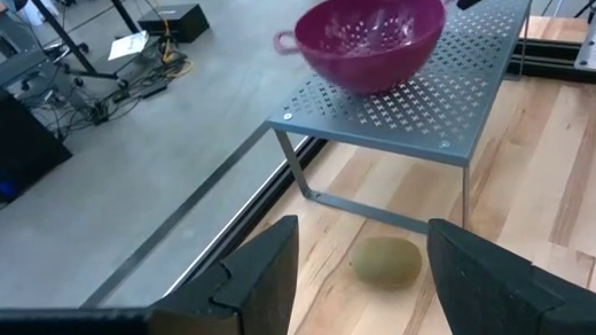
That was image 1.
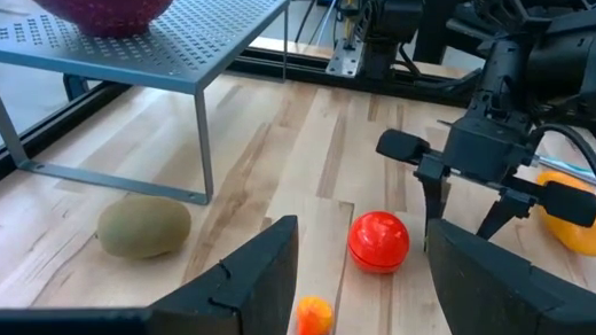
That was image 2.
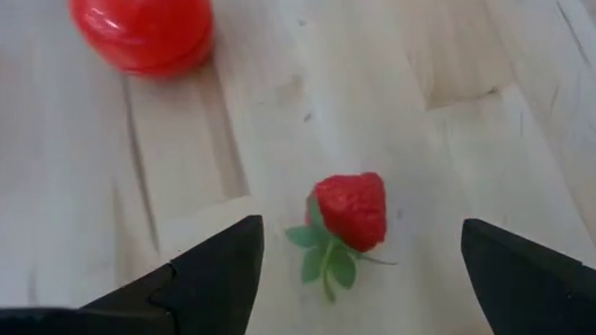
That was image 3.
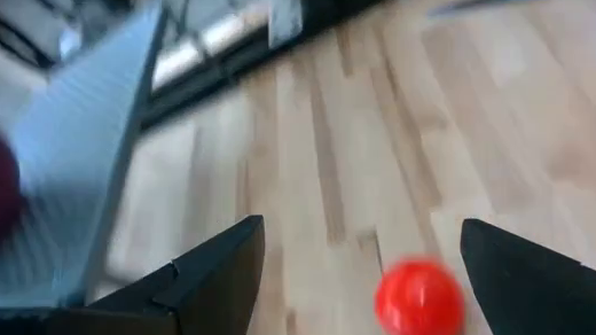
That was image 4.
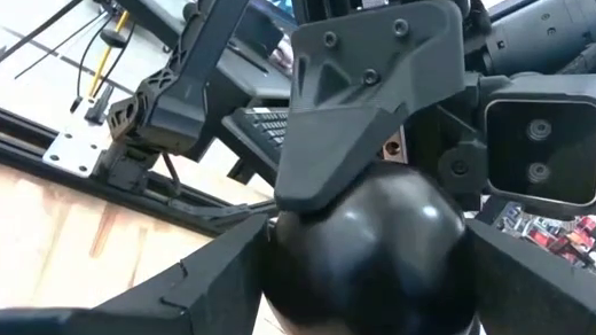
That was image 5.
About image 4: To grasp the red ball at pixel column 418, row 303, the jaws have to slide right.
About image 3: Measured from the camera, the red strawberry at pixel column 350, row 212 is 13.1 centimetres away.
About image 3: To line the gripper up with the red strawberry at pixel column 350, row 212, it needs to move 0.3 centimetres to the left.
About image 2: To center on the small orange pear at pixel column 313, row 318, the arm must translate left.
